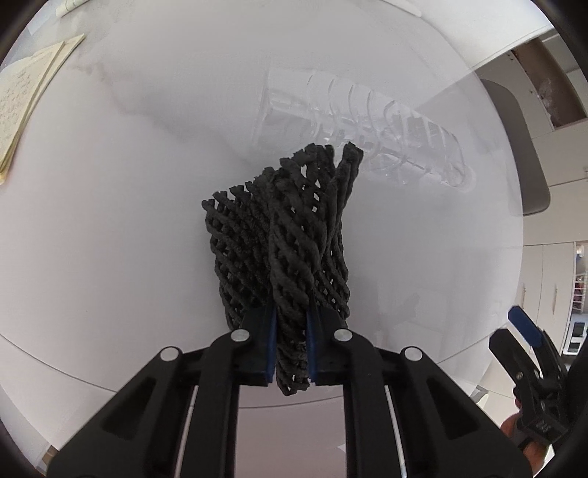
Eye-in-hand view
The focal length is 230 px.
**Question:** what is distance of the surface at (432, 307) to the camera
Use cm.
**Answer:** approx. 17.1 centimeters

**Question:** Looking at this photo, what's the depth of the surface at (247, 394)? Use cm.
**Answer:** approx. 12.0 centimeters

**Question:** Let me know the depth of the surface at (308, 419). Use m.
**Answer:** approx. 0.130 meters

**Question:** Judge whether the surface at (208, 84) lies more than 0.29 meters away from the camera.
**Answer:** no

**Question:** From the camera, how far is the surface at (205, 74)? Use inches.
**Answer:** approx. 5.0 inches

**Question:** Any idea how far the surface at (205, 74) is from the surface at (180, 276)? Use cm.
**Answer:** approx. 14.6 centimeters

